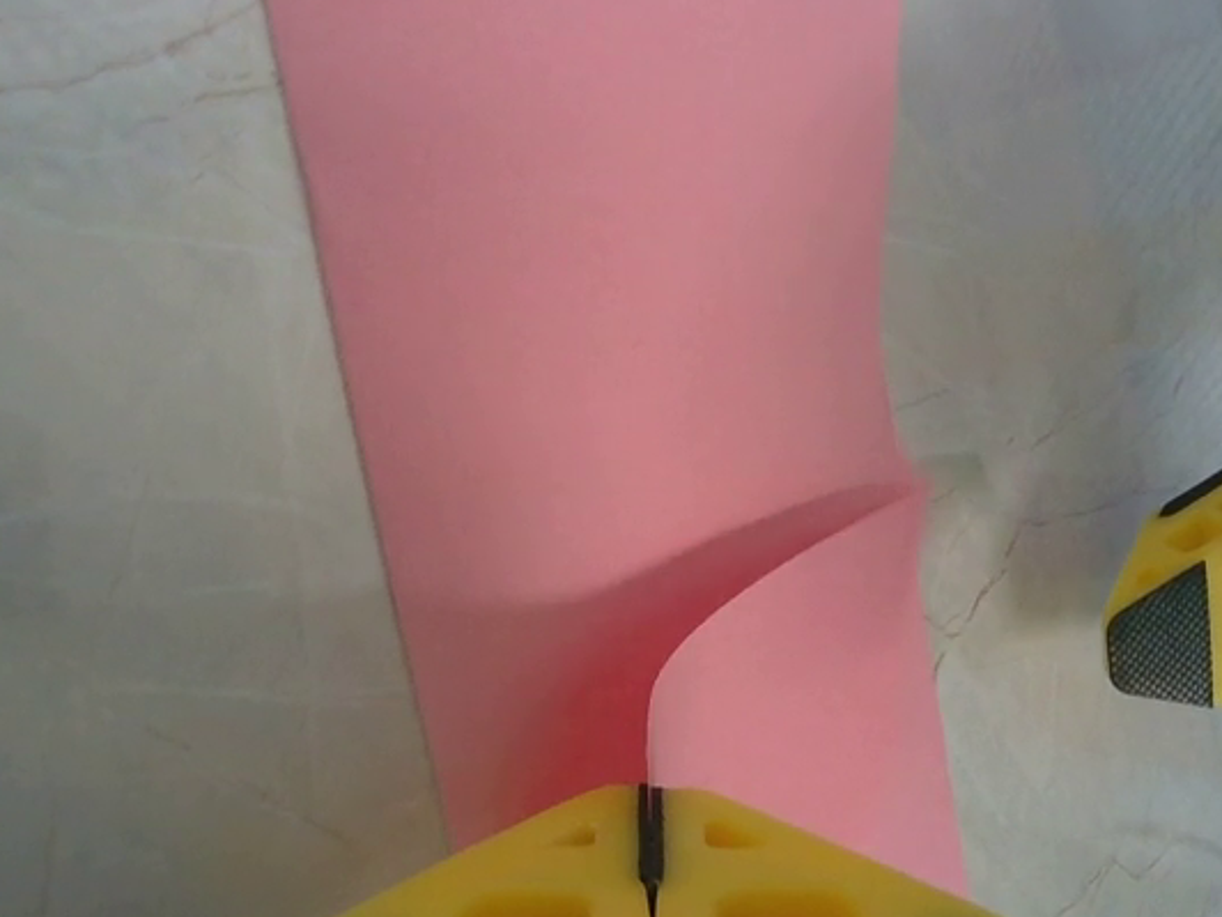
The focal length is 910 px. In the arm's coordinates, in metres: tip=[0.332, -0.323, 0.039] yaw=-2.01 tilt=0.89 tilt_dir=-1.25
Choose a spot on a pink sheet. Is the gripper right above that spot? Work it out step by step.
Pink sheet: at (596, 164)
Going straight down, the gripper lands at: (548, 810)
Gap right in the picture ≈ 0.004 m
Gap up in the picture ≈ 0.080 m
Picture right, in the arm's axes = (cos(yaw), sin(yaw)) = (cos(-2.01), sin(-2.01)) = (-0.425, -0.905)
Picture up, in the arm's axes = (-sin(yaw), cos(yaw)) = (0.905, -0.425)
Move = gap right · picture right + gap up · picture up = 0.004 · (-0.425, -0.905) + 0.080 · (0.905, -0.425) = (0.071, -0.038) m
New position = tip + move = (0.332, -0.323) + (0.071, -0.038) = (0.403, -0.361) m
Distance to move = √(0.071² + (-0.038)²) = 0.081 m
Lined up (within 0.02 m)? 0.081 ≥ 0.02, so no
